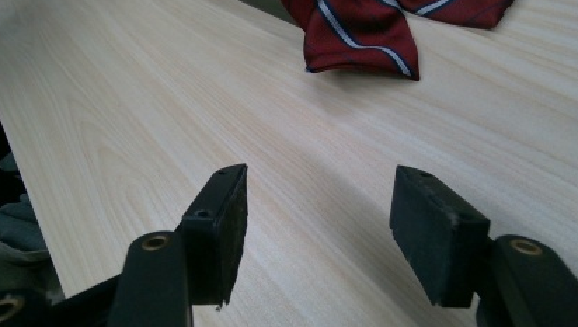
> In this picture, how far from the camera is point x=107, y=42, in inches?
roughly 11.4 in
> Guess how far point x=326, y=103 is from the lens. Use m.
roughly 0.177 m
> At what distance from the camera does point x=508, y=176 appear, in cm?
roughly 13.0 cm
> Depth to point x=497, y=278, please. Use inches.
roughly 2.4 in
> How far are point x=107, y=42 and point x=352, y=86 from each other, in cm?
roughly 24.8 cm
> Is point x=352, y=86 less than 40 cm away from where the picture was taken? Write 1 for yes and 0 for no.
1
